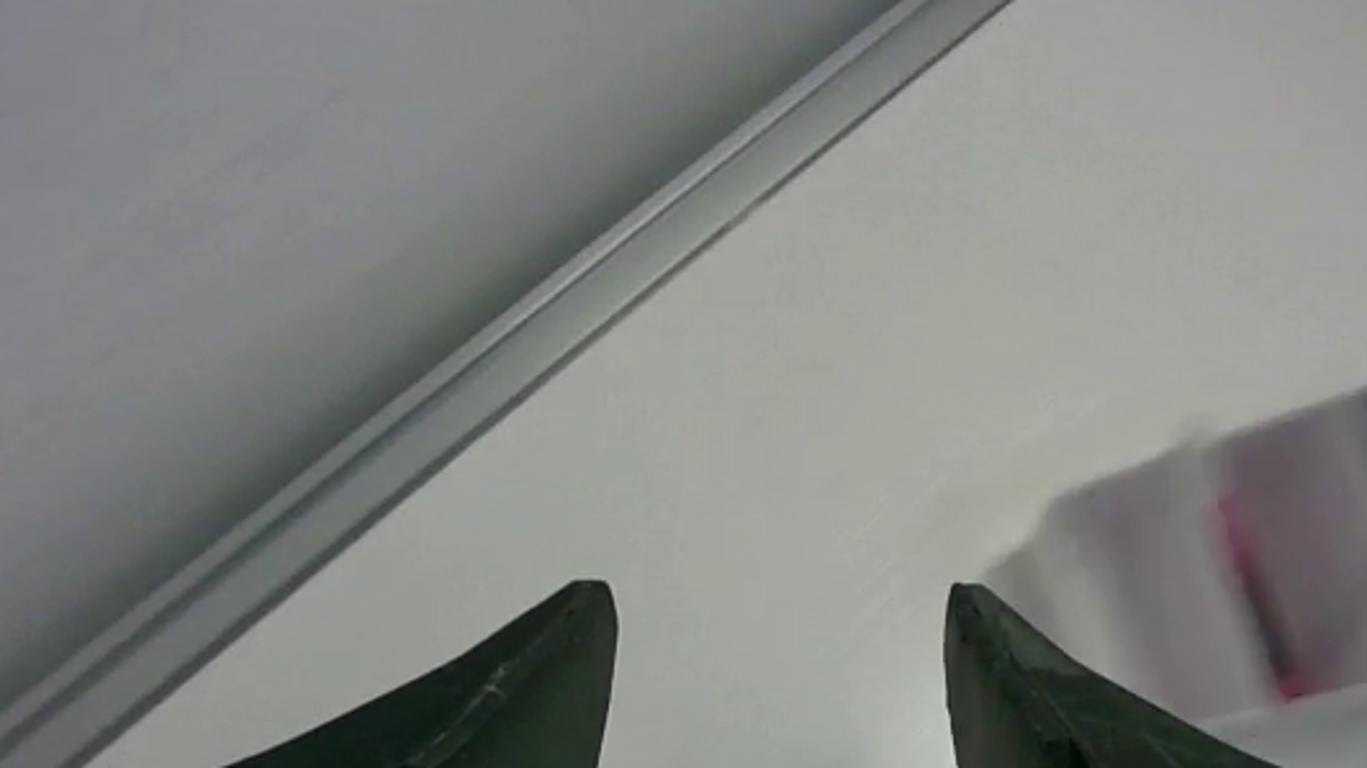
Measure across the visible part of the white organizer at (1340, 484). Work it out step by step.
Real span ≈ 9.4 cm
Edge pixels: (1263, 425), (1348, 689)
Span in pixels = √((1348 - 1263)² + (689 - 425)²) = 277 px
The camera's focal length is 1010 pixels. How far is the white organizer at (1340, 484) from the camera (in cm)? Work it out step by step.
Distance = focal length × real span / span in pixels = 1010 × 9.4 / 277 = 34.3 cm
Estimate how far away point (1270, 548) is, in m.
0.352
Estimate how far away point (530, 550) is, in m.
0.443
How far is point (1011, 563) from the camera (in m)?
0.428
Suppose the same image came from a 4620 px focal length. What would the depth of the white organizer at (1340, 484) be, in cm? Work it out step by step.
Distance = focal length × real span / span in pixels = 4620 × 9.4 / 277 = 156.8 cm
